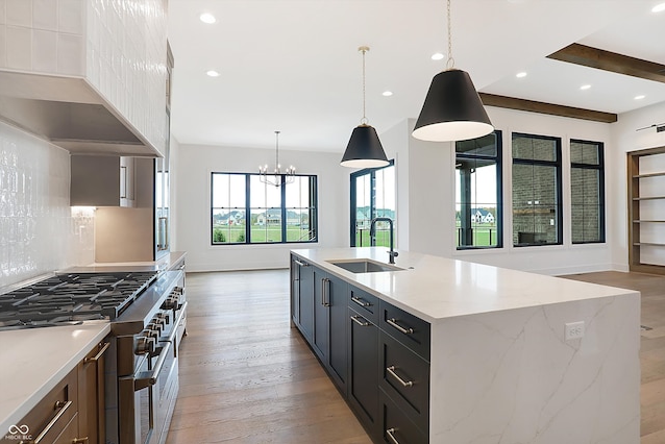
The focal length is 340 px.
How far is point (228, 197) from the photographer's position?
831 centimetres

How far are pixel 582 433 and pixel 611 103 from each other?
7494mm

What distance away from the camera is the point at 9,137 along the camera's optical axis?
5.37 ft

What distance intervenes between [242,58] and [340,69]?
1.15 meters

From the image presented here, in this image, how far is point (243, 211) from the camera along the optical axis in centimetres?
840

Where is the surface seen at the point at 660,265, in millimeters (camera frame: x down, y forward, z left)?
(877, 6858, -6644)

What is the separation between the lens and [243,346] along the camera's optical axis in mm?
3299

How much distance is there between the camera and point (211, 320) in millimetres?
4127

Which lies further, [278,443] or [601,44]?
[601,44]

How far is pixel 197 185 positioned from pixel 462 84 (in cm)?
709

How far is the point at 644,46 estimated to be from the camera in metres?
4.45

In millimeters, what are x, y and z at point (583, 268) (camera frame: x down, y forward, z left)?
(999, 7284, -5396)

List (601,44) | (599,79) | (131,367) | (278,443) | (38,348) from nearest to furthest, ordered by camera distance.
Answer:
(38,348) → (131,367) → (278,443) → (601,44) → (599,79)

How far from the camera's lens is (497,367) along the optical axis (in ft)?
4.56

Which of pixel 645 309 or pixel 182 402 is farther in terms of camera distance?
pixel 645 309

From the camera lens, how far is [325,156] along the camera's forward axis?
899 centimetres

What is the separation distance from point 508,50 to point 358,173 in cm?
511

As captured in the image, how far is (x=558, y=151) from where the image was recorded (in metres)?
7.08

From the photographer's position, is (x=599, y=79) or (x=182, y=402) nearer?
(x=182, y=402)

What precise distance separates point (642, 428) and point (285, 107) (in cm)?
535

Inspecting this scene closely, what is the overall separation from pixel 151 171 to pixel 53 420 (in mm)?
2605

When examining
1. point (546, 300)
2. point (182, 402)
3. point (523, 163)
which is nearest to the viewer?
point (546, 300)

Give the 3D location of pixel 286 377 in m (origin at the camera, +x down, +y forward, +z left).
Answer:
(1.22, 2.65, 0.36)
